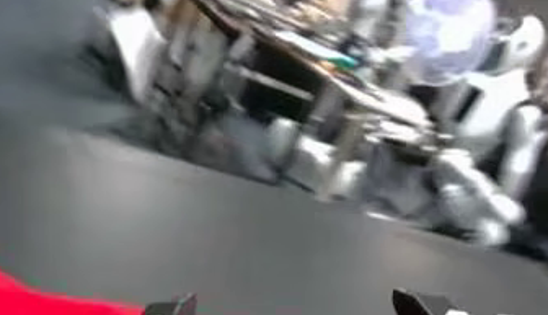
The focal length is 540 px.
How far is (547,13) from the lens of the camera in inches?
227.25

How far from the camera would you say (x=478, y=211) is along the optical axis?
1.99 m

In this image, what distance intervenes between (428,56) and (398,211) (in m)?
1.78

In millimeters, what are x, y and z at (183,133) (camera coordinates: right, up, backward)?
(-435, 115, -2606)

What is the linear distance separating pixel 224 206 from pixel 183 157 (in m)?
1.86

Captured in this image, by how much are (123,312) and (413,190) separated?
366.1 centimetres

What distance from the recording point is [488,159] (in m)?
2.07

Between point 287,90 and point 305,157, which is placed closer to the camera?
point 305,157

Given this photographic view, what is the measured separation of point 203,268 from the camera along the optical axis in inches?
17.92

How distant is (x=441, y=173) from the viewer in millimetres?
1752

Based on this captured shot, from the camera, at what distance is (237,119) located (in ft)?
12.07

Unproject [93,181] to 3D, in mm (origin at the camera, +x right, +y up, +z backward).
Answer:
(-170, -23, -507)

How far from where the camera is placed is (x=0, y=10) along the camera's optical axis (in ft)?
11.93

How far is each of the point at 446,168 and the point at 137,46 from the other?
204.7 cm

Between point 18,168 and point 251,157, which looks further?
point 251,157

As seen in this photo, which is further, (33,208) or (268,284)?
(268,284)

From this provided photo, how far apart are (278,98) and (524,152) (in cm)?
233.8

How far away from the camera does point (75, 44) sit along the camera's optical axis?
3.64 metres

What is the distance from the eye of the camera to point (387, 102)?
5.795 ft

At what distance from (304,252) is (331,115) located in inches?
107.88

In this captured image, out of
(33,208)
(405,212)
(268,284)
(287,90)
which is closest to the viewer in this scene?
(33,208)

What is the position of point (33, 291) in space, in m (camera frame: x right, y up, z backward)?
(-0.157, -0.087, -0.346)

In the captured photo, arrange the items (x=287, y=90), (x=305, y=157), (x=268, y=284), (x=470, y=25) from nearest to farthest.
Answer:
1. (x=268, y=284)
2. (x=470, y=25)
3. (x=305, y=157)
4. (x=287, y=90)
